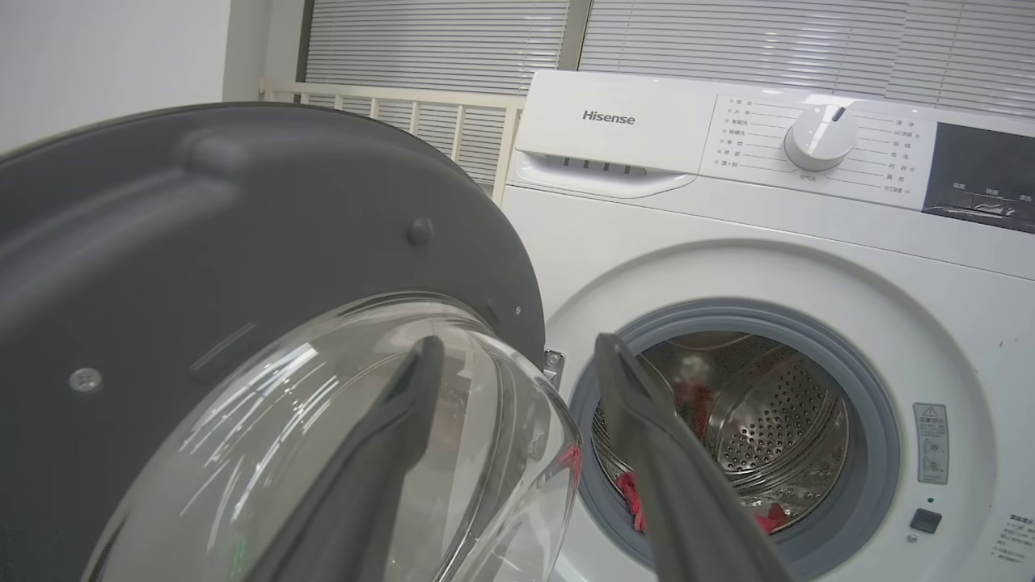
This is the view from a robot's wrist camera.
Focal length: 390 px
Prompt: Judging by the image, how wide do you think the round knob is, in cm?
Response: 5.2 centimeters.

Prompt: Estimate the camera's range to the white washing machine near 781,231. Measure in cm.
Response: 37.1 centimeters.

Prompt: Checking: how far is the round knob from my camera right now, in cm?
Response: 33.5 centimeters.

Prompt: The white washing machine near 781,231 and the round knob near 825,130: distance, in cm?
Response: 9.3 centimeters.

